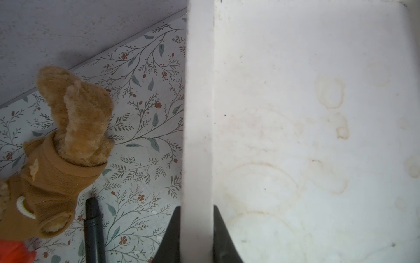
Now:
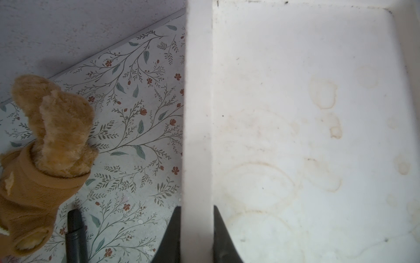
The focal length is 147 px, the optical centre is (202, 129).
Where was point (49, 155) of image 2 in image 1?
[71, 144]
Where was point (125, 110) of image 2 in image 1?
[140, 102]
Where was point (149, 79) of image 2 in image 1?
[164, 73]
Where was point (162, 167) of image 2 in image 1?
[176, 160]
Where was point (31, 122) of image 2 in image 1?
[54, 112]
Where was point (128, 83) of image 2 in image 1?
[144, 76]
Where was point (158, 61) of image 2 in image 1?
[173, 54]
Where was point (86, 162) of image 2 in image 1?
[104, 152]
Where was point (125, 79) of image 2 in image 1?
[140, 72]
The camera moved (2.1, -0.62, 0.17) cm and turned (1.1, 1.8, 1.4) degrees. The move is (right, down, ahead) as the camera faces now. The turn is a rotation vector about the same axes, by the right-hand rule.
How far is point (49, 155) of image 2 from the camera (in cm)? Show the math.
Match in image 1: (71, 144)
Lens distortion: small
Without the rotation = (71, 144) rotated by (-1.1, -1.8, -1.4) degrees = (63, 151)
Parallax in x = 63 - 49 = 14 px
Pixels from centre = 63 - 202 = -139 px
Depth = (focal length × move right - pixels from centre × move ahead) / parallax = (147 × 2.1 - (-139) × 0.17) / 14 = (308.7 - (-23.63)) / 14 = 332.33 / 14 = 23.7 cm
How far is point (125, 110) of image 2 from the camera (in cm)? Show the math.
Match in image 1: (140, 102)
Lens distortion: small
Without the rotation = (140, 102) rotated by (-1.1, -1.8, -1.4) degrees = (134, 106)
Parallax in x = 134 - 125 = 9 px, too small to triangulate
Estimated depth ≈ 34.2 cm
